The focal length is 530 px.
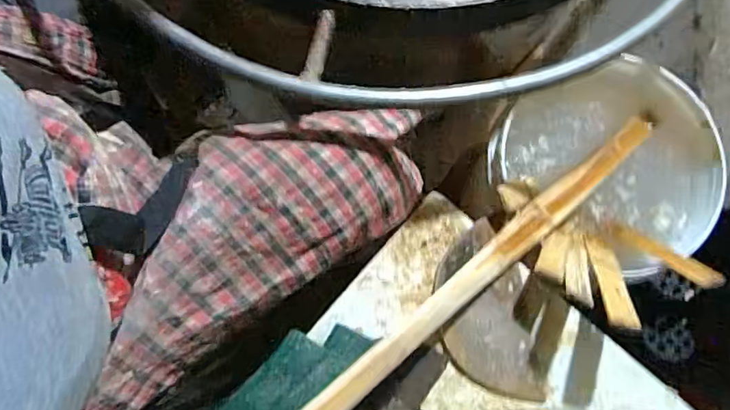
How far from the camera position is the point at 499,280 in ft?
1.979

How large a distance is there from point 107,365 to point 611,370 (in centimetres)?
52.8

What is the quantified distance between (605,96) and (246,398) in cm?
58.0

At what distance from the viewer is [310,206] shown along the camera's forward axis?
0.517 m

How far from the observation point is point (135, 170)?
0.521 meters

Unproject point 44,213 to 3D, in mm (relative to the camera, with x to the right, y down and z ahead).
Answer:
(-171, 5, 283)

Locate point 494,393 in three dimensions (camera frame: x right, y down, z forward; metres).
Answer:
(0.145, 0.211, 0.592)

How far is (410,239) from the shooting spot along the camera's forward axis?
0.617m

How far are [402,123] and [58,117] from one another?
316mm

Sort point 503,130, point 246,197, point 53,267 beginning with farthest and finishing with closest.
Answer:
point 503,130, point 246,197, point 53,267

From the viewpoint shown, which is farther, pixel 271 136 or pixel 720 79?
pixel 720 79

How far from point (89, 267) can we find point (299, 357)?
305 mm

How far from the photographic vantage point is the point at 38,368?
26.6cm

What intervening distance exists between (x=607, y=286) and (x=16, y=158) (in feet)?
1.771

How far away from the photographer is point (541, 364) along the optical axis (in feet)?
1.943

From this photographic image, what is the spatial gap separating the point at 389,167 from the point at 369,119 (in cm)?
5.4

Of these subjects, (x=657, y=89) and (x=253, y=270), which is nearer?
(x=253, y=270)

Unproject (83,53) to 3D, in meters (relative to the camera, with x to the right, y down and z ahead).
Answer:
(-0.342, -0.184, 0.646)

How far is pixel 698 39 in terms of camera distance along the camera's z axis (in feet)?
2.802

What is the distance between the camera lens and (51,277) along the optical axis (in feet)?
0.916

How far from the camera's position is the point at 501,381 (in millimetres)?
590

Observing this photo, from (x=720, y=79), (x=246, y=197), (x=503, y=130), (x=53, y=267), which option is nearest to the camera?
(x=53, y=267)

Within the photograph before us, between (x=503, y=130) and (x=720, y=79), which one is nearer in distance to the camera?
(x=503, y=130)
